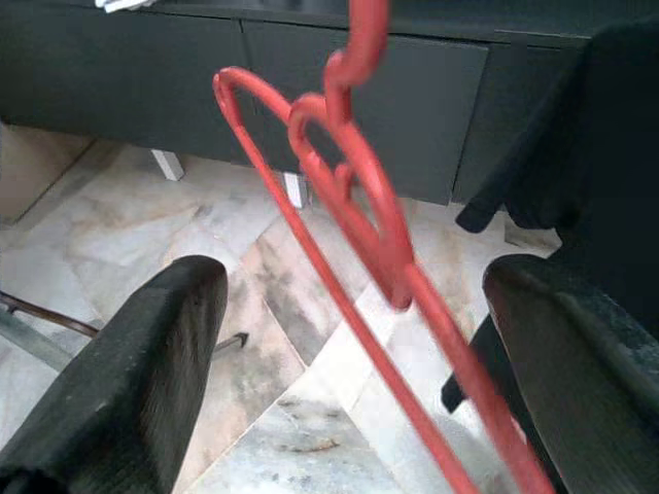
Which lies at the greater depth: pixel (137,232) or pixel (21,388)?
pixel (137,232)

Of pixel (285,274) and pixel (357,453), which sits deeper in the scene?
pixel (285,274)

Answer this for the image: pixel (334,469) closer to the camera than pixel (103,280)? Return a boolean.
true

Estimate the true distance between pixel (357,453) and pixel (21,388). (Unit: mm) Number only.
694

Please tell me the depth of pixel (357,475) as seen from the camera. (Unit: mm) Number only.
718

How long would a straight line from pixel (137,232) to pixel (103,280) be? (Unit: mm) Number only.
151

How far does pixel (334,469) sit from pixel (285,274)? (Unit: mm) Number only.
424

